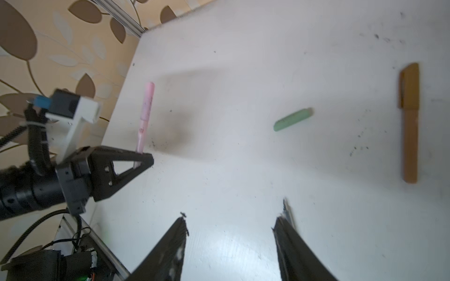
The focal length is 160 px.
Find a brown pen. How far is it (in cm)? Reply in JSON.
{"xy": [408, 80], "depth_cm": 19.4}
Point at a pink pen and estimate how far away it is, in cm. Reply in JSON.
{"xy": [150, 85], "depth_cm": 26.1}
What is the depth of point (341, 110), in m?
0.230
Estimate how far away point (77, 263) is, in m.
0.378
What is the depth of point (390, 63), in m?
0.216
